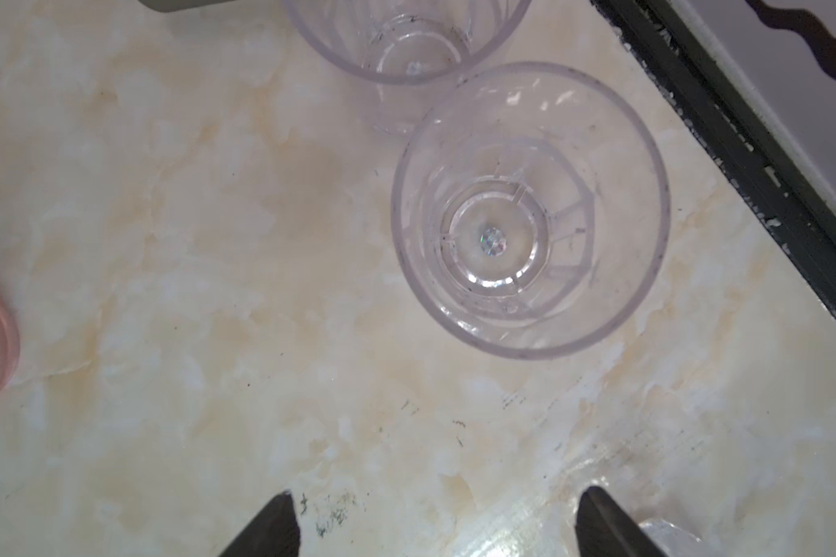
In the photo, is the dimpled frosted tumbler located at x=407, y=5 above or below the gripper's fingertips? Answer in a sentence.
The dimpled frosted tumbler located at x=407, y=5 appears above the gripper's fingertips in the photo.
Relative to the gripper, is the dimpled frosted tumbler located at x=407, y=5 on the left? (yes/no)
yes
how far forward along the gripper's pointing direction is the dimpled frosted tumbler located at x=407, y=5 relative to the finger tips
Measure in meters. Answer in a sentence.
Only counting the approach direction, the dimpled frosted tumbler located at x=407, y=5 is forward of the fingertip plane by 0.186 m.
